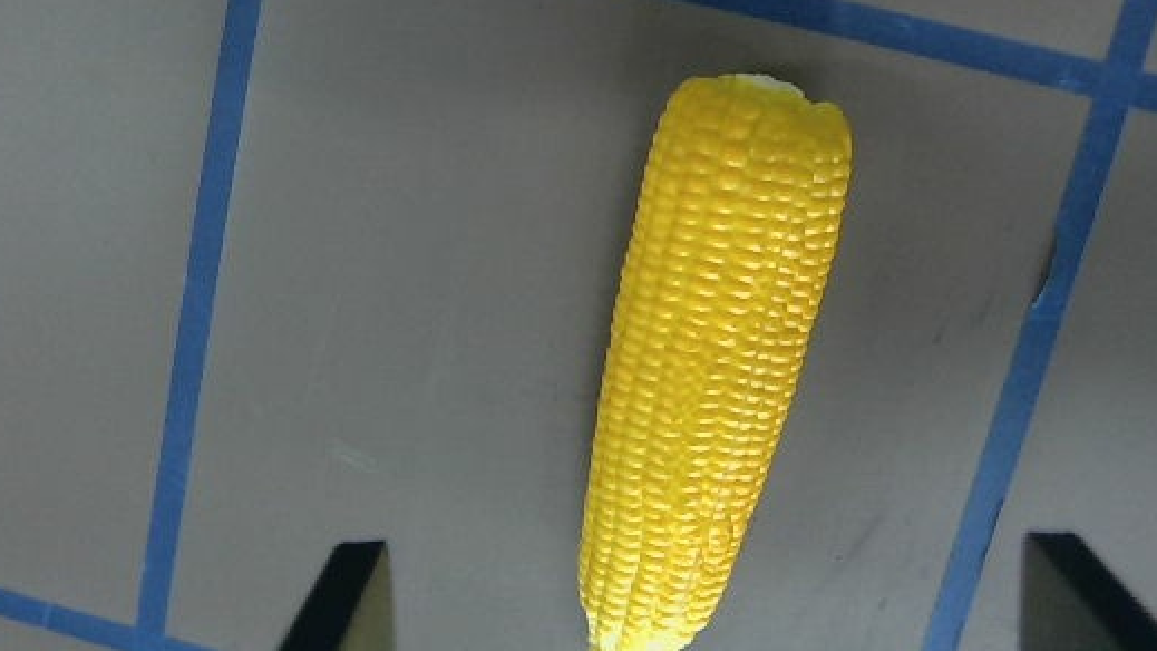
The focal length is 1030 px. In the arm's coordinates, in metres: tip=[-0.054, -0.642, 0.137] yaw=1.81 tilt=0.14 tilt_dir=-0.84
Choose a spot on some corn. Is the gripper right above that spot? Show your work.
Corn: pixel (747, 170)
Where the gripper would land: (713, 368)
Offset right in the image ≈ 0.008 m
Offset up in the image ≈ 0.049 m
Image right, in the arm's axes = (cos(yaw), sin(yaw)) = (cos(1.81), sin(1.81)) = (-0.237, 0.972)
Image up, in the arm's axes = (-sin(yaw), cos(yaw)) = (-0.972, -0.237)
Move = offset right × image right + offset up × image up = 0.008 × (-0.237, 0.972) + 0.049 × (-0.972, -0.237) = (-0.050, -0.004) m
Target = tip + move = (-0.054, -0.642) + (-0.050, -0.004) = (-0.104, -0.646) m
Length of the move = √((-0.050)² + (-0.004)²) = 0.050 m
Lined up (within 0.02 m)? 0.050 ≥ 0.02, so no
